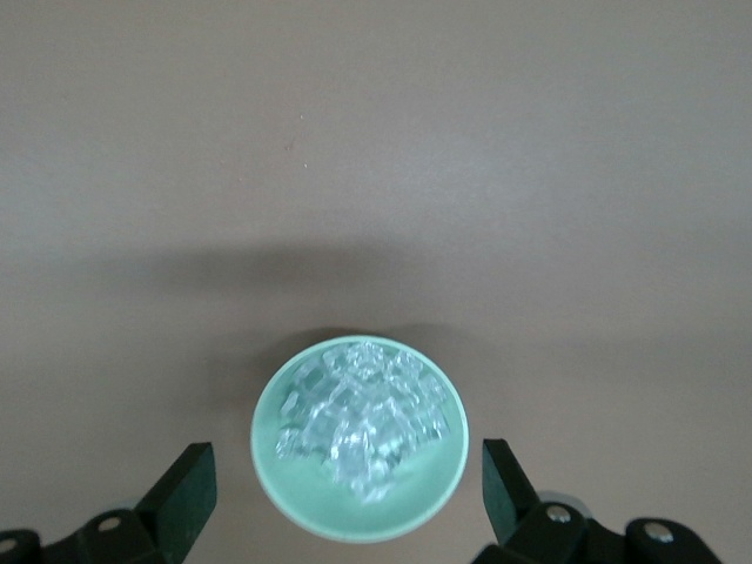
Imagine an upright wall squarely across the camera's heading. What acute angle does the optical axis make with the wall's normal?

83 degrees.

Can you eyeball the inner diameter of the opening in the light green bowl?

12.6 cm.

